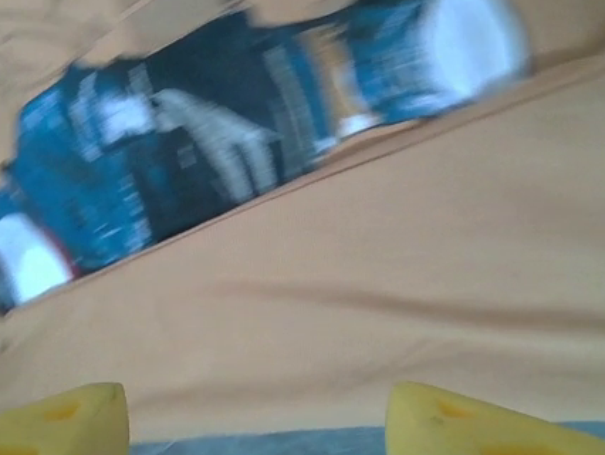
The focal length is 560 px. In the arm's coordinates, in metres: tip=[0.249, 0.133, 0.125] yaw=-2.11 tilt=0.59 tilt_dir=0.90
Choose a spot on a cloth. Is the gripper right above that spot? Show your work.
Cloth: pixel (499, 252)
Going straight down, the gripper lands at: (445, 200)
Offset right in the image ≈ 0.019 m
Offset up in the image ≈ -0.014 m
Image right, in the arm's axes = (cos(yaw), sin(yaw)) = (cos(-2.11), sin(-2.11)) = (-0.513, -0.858)
Image up, in the arm's axes = (-sin(yaw), cos(yaw)) = (0.858, -0.513)
Move = offset right * image right + offset up * image up = 0.019 * (-0.513, -0.858) + (-0.014) * (0.858, -0.513) = (-0.022, -0.009) m
New position = tip + move = (0.249, 0.133) + (-0.022, -0.009) = (0.227, 0.124) m
Distance to move = sqrt((-0.022)^2 + (-0.009)^2) = 0.024 m
Lined up (within 0.02 m)? 0.024 >= 0.02, so no
